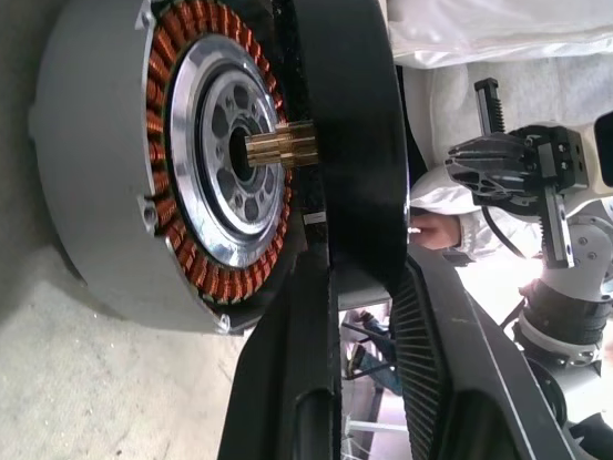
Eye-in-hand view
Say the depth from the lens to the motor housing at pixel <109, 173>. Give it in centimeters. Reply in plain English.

From the lens, the motor housing at pixel <109, 173> is about 8.2 cm away.

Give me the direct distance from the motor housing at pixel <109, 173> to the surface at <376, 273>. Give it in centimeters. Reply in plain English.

Straight-line distance, the motor housing at pixel <109, 173> to the surface at <376, 273>: 5.4 cm.

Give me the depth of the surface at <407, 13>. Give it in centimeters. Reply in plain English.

Relative to the camera, the surface at <407, 13> sits at a depth of 56.6 cm.

